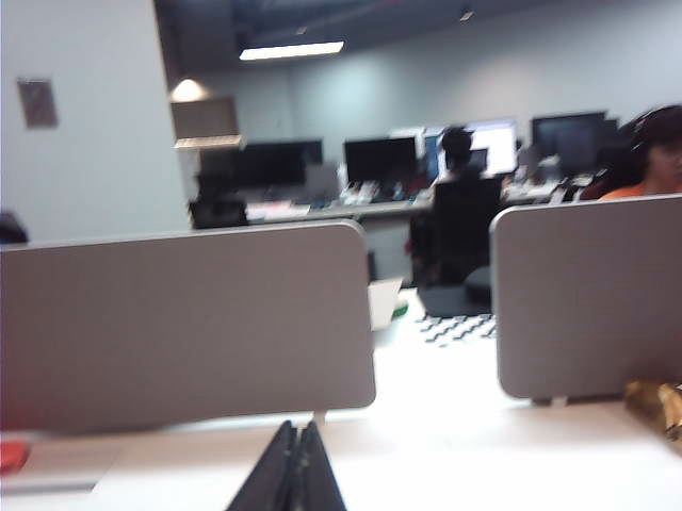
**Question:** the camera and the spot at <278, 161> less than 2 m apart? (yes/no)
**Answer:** no

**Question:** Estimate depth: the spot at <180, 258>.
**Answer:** 0.743 m

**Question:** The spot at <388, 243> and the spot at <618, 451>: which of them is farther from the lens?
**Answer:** the spot at <388, 243>

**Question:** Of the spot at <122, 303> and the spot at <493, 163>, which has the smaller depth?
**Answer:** the spot at <122, 303>

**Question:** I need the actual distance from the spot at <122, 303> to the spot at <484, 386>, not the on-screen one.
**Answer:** 0.648 m

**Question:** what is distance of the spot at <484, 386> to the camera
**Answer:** 0.907 m

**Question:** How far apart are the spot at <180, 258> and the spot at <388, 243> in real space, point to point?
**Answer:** 3.646 m

